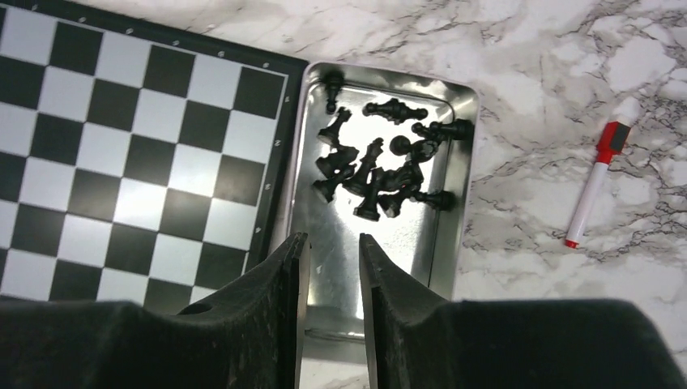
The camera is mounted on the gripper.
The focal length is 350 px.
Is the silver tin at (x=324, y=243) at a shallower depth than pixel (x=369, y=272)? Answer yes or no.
no
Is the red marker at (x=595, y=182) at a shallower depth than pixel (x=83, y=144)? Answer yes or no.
no
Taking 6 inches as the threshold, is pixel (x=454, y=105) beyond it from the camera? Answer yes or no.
yes
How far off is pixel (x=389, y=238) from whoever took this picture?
0.272 meters
